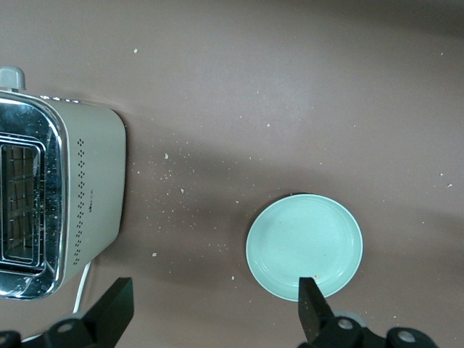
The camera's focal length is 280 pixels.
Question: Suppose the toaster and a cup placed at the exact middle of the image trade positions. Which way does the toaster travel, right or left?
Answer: right

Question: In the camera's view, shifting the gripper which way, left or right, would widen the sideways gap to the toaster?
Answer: right

